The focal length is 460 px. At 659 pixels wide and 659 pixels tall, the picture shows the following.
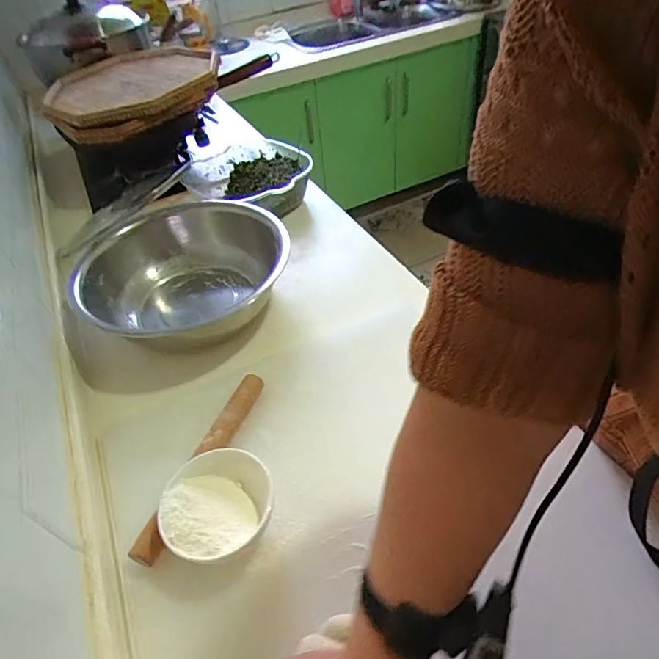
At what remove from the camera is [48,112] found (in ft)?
3.374

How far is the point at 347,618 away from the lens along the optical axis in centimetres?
40.2

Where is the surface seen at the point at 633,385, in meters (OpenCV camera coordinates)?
(0.177, 0.033, 0.269)

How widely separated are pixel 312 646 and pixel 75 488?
1.041 feet

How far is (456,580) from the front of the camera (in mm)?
307

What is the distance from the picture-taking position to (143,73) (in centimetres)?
109.9

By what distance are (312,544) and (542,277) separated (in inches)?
14.58

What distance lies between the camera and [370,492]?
0.508m

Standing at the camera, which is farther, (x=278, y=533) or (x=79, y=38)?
(x=79, y=38)

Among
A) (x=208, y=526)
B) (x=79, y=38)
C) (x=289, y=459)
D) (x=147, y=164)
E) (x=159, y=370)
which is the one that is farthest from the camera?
(x=79, y=38)

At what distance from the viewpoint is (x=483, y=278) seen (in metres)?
0.251

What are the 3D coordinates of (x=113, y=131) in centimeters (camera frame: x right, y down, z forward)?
(-43.3, -39.7, 93.1)

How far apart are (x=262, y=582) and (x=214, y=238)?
56.9 cm

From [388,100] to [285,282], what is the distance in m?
1.487

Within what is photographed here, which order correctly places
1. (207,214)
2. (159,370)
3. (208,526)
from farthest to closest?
(207,214)
(159,370)
(208,526)

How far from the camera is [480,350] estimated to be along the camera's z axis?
0.256m

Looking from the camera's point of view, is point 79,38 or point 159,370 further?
point 79,38

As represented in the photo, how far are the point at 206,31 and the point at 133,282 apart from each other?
56.11 inches

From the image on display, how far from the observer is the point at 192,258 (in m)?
0.848

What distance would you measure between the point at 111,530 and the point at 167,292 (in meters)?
0.424

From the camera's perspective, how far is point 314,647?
1.297 ft

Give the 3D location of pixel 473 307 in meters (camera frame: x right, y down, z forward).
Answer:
(0.079, -0.012, 0.253)
